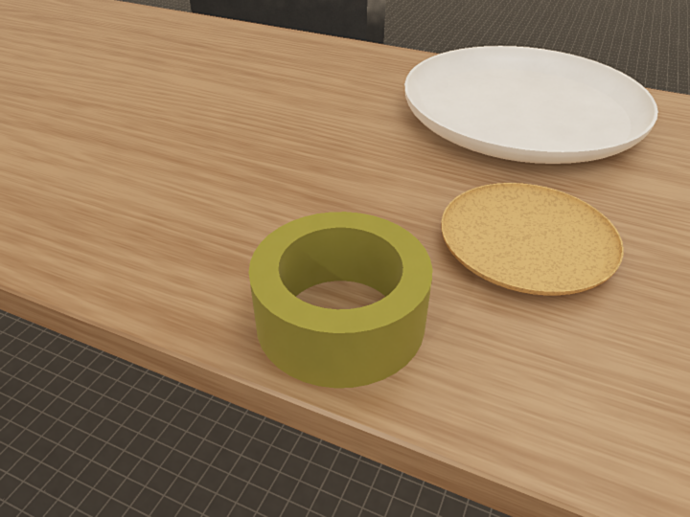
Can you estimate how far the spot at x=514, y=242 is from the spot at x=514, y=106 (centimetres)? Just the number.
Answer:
23
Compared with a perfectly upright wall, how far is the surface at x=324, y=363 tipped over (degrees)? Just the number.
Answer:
0
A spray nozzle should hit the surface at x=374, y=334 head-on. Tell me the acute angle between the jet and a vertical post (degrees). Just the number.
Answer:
89
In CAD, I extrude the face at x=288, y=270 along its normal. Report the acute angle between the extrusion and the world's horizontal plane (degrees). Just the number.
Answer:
0
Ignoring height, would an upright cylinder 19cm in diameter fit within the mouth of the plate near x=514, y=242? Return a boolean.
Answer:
false
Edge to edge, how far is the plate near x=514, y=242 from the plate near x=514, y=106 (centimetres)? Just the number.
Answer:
3
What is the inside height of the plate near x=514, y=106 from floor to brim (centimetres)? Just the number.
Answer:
2
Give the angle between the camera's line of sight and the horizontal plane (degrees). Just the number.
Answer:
40
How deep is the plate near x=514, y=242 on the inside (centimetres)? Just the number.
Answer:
1
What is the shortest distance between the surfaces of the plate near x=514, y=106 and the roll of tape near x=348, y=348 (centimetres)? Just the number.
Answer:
17
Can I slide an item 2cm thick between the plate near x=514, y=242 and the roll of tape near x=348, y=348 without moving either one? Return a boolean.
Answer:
true
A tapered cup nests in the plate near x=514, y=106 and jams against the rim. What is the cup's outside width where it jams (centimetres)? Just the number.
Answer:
24
